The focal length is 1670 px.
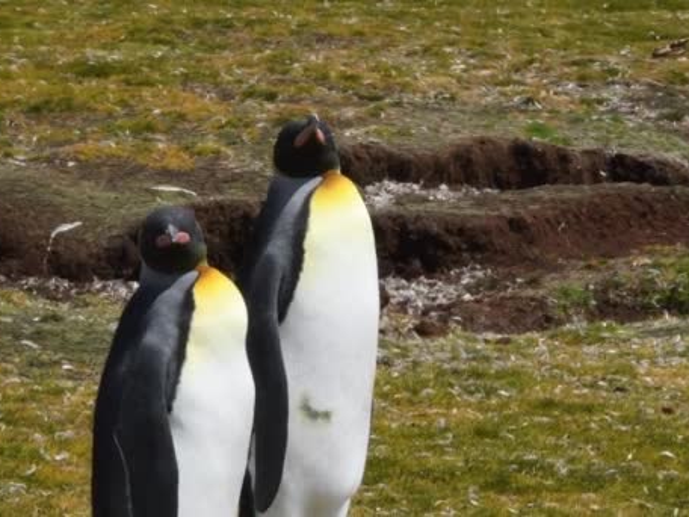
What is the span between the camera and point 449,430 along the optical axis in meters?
15.4

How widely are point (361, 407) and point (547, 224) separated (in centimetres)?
1500

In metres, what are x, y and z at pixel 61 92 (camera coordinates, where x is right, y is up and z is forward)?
(-5.26, 3.07, 30.93)

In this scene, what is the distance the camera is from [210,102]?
30.7 m

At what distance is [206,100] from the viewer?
30.9 meters

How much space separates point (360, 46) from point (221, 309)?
29.5 m

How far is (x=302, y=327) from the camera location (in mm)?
9357

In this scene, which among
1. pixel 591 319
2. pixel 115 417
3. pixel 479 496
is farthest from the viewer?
pixel 591 319

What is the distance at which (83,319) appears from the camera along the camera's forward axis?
19.1 m

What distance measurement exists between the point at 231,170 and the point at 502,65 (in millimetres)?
11293

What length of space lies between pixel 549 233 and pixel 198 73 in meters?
11.2

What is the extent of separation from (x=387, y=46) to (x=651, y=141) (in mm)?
10210

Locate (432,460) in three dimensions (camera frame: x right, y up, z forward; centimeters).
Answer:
(76, -173, 1436)

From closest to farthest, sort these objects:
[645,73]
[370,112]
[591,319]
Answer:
[591,319]
[370,112]
[645,73]

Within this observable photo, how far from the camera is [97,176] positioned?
25.4 m

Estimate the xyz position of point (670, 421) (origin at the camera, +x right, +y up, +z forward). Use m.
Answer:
(3.07, -1.53, 15.84)

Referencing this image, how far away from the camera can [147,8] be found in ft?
136

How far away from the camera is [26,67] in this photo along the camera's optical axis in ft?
110

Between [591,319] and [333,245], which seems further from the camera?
[591,319]

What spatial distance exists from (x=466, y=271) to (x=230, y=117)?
7743 millimetres

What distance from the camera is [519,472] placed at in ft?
46.3

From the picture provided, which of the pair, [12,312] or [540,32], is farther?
[540,32]
